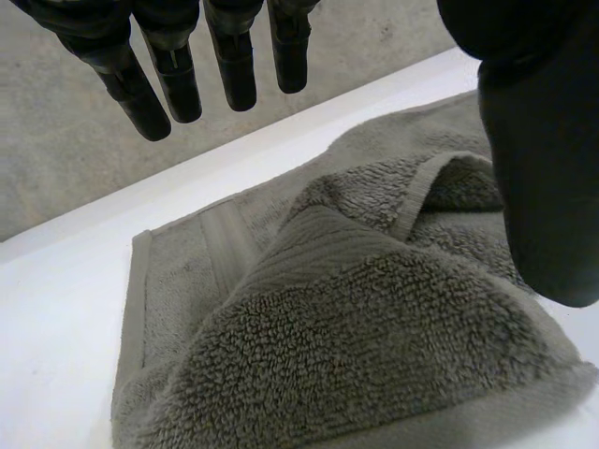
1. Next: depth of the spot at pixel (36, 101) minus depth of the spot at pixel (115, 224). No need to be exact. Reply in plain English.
Measured from the camera, the spot at pixel (36, 101) sits behind the spot at pixel (115, 224) by 4 in.
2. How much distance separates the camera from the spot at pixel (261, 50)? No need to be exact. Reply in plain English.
The camera's distance to the spot at pixel (261, 50) comes out to 24 in.
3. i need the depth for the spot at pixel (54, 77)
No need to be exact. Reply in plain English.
The distance from the camera to the spot at pixel (54, 77) is 21 in.
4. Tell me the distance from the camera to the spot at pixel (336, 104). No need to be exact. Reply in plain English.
Relative to the camera, the spot at pixel (336, 104) sits at a depth of 25 in.
